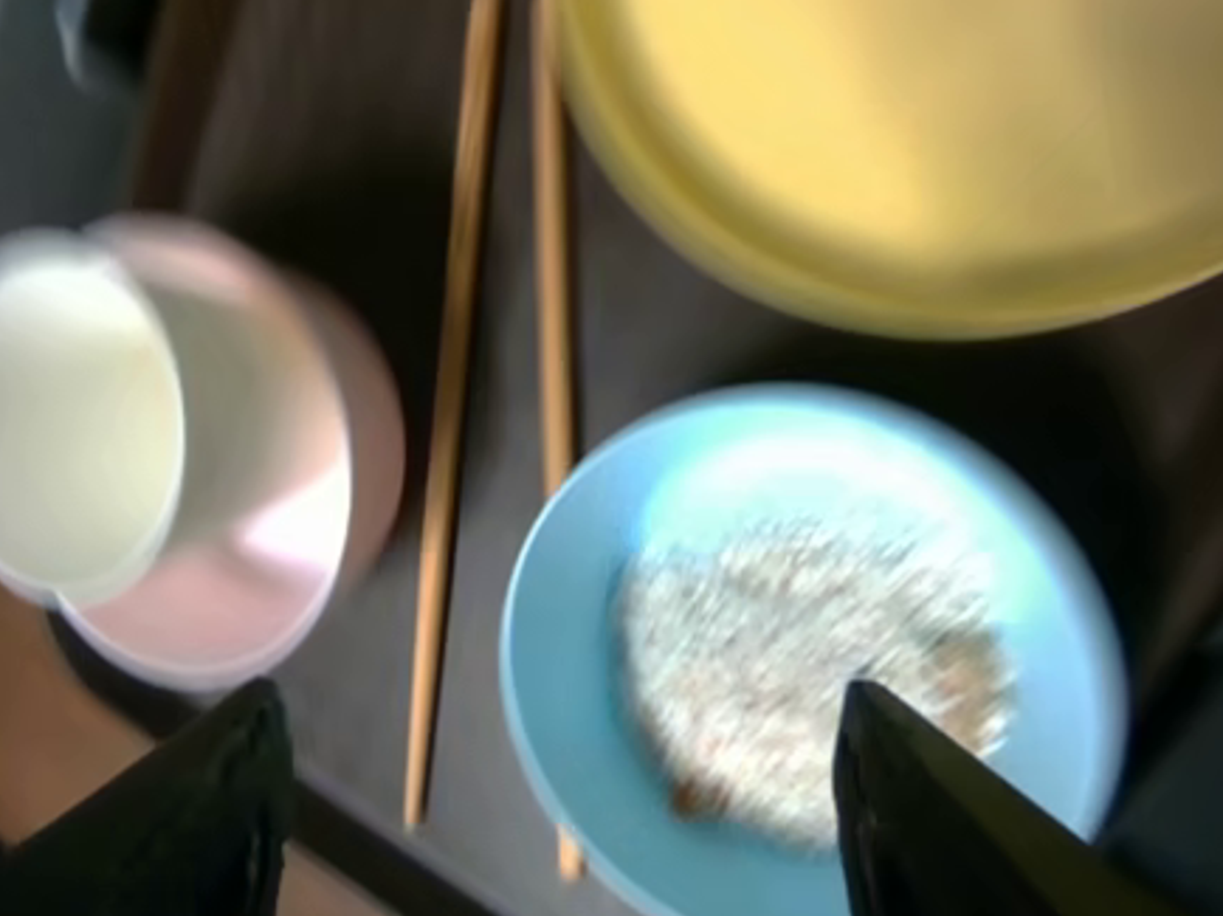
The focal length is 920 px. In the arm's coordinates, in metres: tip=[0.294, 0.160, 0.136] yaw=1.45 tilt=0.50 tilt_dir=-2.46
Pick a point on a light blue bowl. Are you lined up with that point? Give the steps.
Light blue bowl: at (759, 443)
Where the gripper would land: (760, 523)
Error right in the picture ≈ 0.001 m
Error up in the picture ≈ 0.020 m
Picture right, in the arm's axes = (cos(yaw), sin(yaw)) = (cos(1.45), sin(1.45)) = (0.121, 0.993)
Picture up, in the arm's axes = (-sin(yaw), cos(yaw)) = (-0.993, 0.121)
Move = error right · picture right + error up · picture up = 0.001 · (0.121, 0.993) + 0.020 · (-0.993, 0.121) = (-0.020, 0.003) m
Target = tip + move = (0.294, 0.160) + (-0.020, 0.003) = (0.274, 0.163) m
Length of the move = √((-0.020)² + 0.003²) = 0.02022 m
Lined up (within 0.02 m)? 0.02022 ≥ 0.02, so no
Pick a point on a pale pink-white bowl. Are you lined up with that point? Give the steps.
Pale pink-white bowl: at (207, 624)
Where the gripper would land: (760, 523)
Error right in the picture ≈ -0.133 m
Error up in the picture ≈ -0.030 m
Picture right, in the arm's axes = (cos(yaw), sin(yaw)) = (cos(1.45), sin(1.45)) = (0.121, 0.993)
Picture up, in the arm's axes = (-sin(yaw), cos(yaw)) = (-0.993, 0.121)
Move = error right · picture right + error up · picture up = -0.133 · (0.121, 0.993) + (-0.030) · (-0.993, 0.121) = (0.014, -0.136) m
Target = tip + move = (0.294, 0.160) + (0.014, -0.136) = (0.308, 0.024) m
Length of the move = √(0.014² + (-0.136)²) = 0.137 m
Lined up (within 0.02 m)? 0.137 ≥ 0.02, so no
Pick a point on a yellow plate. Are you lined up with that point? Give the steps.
Yellow plate: at (965, 128)
Where the gripper would land: (760, 523)
Error right in the picture ≈ 0.042 m
Error up in the picture ≈ 0.091 m
Picture right, in the arm's axes = (cos(yaw), sin(yaw)) = (cos(1.45), sin(1.45)) = (0.121, 0.993)
Picture up, in the arm's axes = (-sin(yaw), cos(yaw)) = (-0.993, 0.121)
Move = error right · picture right + error up · picture up = 0.042 · (0.121, 0.993) + 0.091 · (-0.993, 0.121) = (-0.085, 0.053) m
Target = tip + move = (0.294, 0.160) + (-0.085, 0.053) = (0.209, 0.213) m
Length of the move = √((-0.085)² + 0.053²) = 0.100 m
Lined up (within 0.02 m)? 0.100 ≥ 0.02, so no
